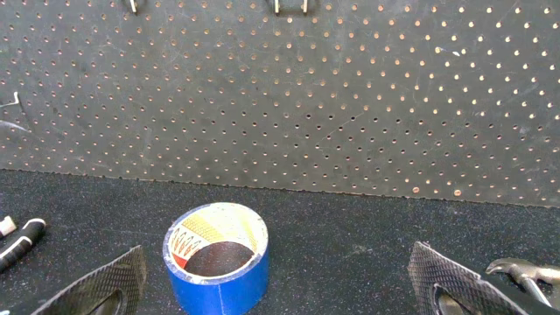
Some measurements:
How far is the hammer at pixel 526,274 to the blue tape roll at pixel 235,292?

It comes to 258 mm.

